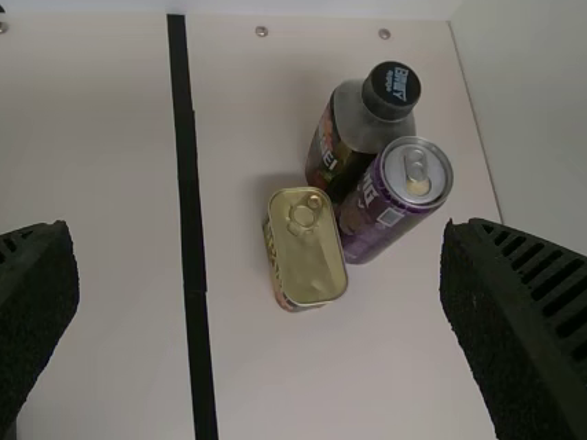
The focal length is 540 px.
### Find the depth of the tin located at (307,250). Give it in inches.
18

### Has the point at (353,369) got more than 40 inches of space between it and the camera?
No.

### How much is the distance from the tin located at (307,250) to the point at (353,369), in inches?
4

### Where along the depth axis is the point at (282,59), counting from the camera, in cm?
56

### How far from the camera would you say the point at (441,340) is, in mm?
495

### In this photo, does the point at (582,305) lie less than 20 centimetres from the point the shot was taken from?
Yes.

